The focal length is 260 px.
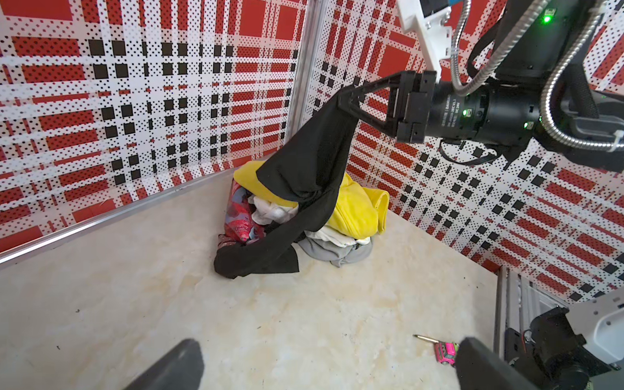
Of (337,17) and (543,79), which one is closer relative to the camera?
(543,79)

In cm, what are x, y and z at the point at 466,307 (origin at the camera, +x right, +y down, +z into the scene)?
(34.1, 23.2, 55.3)

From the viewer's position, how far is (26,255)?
0.45 m

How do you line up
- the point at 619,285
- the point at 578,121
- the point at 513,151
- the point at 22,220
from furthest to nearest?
the point at 619,285 > the point at 22,220 > the point at 513,151 > the point at 578,121

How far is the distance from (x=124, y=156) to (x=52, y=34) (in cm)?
21.3

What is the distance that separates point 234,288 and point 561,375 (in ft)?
1.68

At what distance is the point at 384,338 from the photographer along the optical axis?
0.46 metres

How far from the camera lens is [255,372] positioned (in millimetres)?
376

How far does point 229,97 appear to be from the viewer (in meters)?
0.68

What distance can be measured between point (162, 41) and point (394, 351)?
0.66 metres

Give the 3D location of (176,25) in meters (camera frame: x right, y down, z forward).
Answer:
(-0.243, -0.286, 0.505)

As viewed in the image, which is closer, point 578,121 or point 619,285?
point 578,121

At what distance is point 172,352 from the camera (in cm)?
8.5

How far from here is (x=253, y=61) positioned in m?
0.68

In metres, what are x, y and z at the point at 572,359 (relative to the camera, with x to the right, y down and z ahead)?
(0.371, 0.219, 0.346)

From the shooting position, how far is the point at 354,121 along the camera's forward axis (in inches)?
12.98

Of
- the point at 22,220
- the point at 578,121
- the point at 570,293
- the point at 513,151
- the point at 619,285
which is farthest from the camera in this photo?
the point at 570,293

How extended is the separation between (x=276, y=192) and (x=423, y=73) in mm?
239

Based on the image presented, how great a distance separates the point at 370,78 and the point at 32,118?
0.68 metres

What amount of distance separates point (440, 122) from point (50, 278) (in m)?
0.58

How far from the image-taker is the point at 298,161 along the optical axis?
1.194ft

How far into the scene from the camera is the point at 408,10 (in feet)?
0.85
